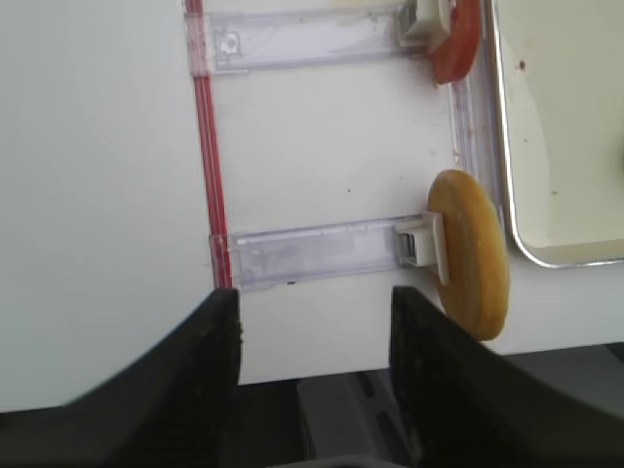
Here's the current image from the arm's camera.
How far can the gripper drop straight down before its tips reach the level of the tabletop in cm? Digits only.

19.2

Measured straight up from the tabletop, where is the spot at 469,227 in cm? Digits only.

8.4

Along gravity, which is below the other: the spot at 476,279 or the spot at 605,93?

spot at 605,93

